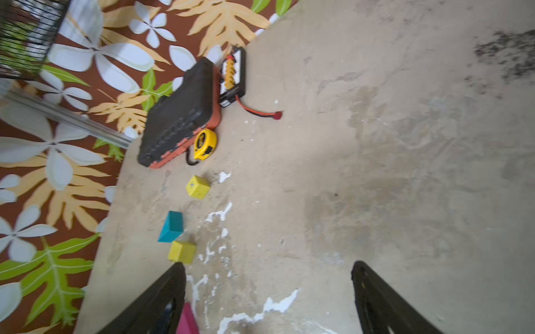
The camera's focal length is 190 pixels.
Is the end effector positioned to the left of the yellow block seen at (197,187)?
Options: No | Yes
No
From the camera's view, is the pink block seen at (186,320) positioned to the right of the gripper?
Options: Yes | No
No
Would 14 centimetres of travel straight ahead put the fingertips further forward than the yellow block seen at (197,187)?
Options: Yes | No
No
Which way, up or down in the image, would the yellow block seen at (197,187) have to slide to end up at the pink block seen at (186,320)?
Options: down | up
down
